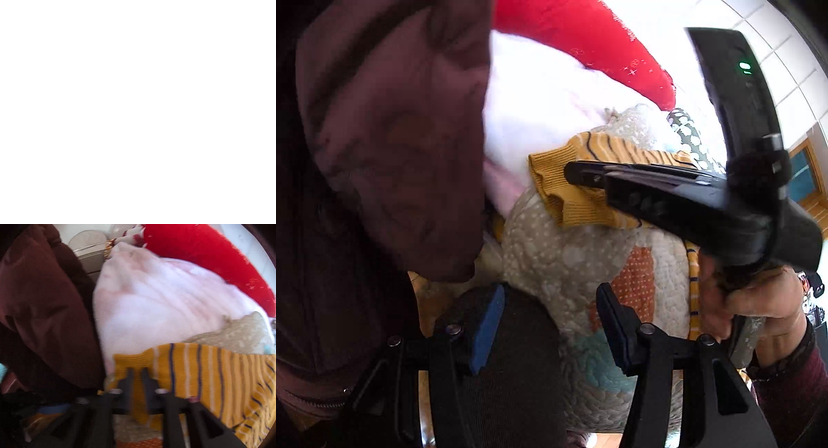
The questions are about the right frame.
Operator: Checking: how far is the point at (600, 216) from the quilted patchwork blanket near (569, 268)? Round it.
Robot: The distance separating the point at (600, 216) and the quilted patchwork blanket near (569, 268) is roughly 4cm.
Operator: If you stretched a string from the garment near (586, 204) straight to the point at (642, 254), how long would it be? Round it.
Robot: Going straight from the garment near (586, 204) to the point at (642, 254) covers 8cm.
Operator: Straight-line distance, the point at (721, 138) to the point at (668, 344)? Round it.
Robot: Going straight from the point at (721, 138) to the point at (668, 344) covers 241cm.
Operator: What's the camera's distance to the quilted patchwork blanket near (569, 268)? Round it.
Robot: From the lens, the quilted patchwork blanket near (569, 268) is about 15cm away.
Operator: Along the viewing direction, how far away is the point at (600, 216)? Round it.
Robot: From where the picture was taken, the point at (600, 216) is about 15cm away.
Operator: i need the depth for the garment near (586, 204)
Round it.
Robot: The garment near (586, 204) is at a depth of 15cm.
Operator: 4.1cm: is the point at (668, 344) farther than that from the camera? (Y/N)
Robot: Y
